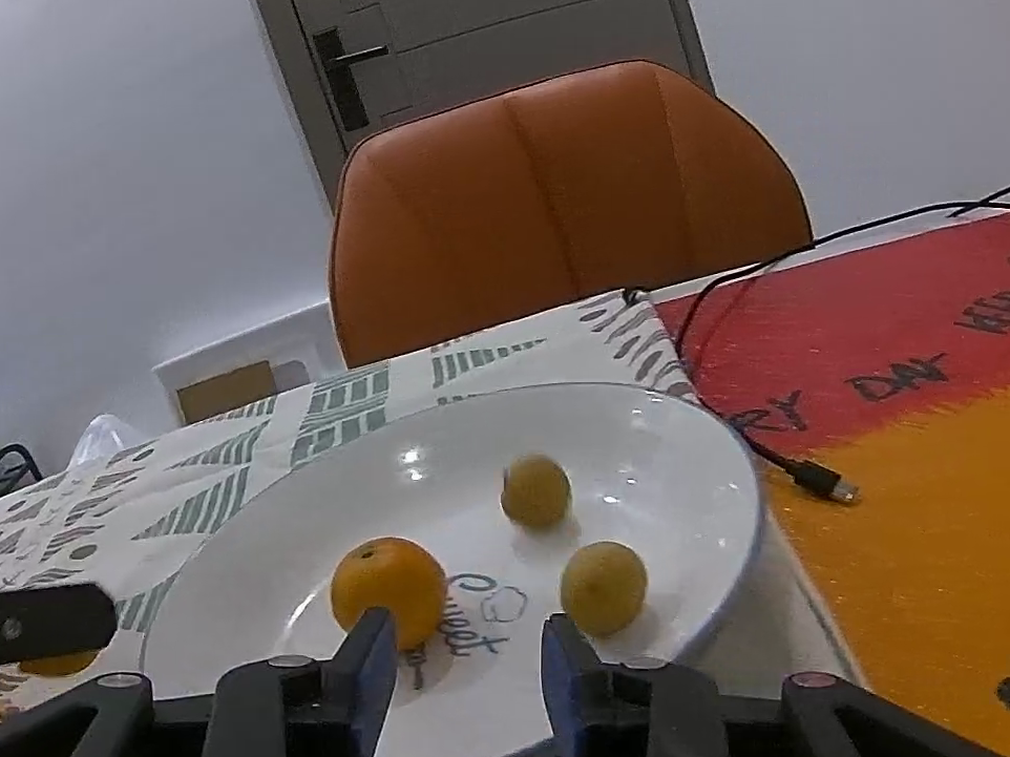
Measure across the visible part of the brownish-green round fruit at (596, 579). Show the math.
True span ≈ 2.6 cm
Opposite edges: (572, 555), (635, 618)
Apparent span = √((635 − 572)² + (618 − 555)²) = 89 px
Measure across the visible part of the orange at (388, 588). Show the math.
True span ≈ 3.8 cm
Opposite edges: (335, 569), (443, 609)
Apparent span = √((443 − 335)² + (609 − 569)²) = 115 px
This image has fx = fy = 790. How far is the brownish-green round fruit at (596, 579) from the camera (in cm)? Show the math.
Distance = focal length × true span ÷ apparent span = 790 × 2.6 ÷ 89 = 23.1 cm
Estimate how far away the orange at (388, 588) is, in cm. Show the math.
Distance = focal length × true span ÷ apparent span = 790 × 3.8 ÷ 115 = 26.1 cm
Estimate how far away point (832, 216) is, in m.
1.246
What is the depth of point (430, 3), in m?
1.495
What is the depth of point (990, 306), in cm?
35.3
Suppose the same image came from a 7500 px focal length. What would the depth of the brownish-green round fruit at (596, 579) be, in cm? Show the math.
Distance = focal length × true span ÷ apparent span = 7500 × 2.6 ÷ 89 = 219.1 cm
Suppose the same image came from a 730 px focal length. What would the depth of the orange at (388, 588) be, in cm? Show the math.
Distance = focal length × true span ÷ apparent span = 730 × 3.8 ÷ 115 = 24.1 cm
